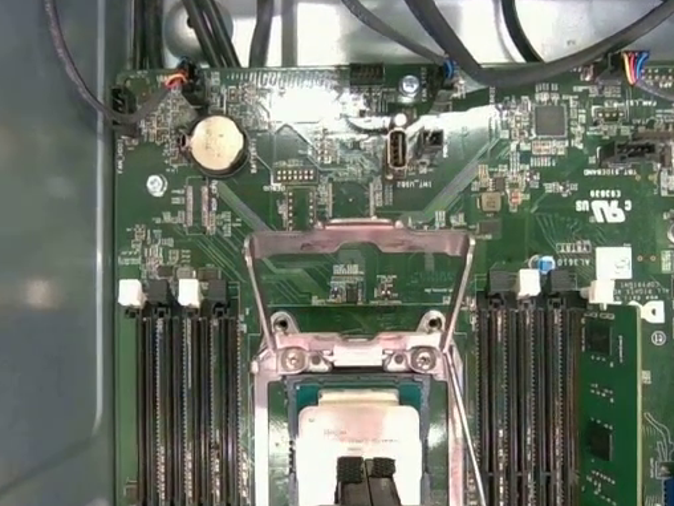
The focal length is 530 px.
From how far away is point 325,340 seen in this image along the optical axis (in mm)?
188

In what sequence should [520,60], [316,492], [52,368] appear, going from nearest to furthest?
1. [52,368]
2. [316,492]
3. [520,60]

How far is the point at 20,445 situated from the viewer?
0.141 meters

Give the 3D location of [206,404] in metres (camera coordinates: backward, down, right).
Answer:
(-0.189, 0.055, -0.047)

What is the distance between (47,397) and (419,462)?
12.2cm

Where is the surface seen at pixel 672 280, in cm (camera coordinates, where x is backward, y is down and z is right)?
(-19.1, 1.0, 12.3)

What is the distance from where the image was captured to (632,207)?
0.193 m

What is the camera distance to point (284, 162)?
0.646ft

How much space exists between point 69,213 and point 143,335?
5.0cm

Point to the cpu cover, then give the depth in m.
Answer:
[358, 234], 0.192 m

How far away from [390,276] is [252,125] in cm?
7.6

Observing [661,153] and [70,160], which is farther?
[661,153]

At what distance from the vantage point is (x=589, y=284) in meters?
0.191

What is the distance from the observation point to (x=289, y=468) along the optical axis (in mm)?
187

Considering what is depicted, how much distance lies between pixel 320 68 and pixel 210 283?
0.294 ft

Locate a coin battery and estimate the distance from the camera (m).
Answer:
[216, 145], 0.191 m

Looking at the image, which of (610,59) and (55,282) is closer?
(55,282)

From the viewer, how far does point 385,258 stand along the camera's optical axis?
0.635 ft

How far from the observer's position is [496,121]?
0.644 feet
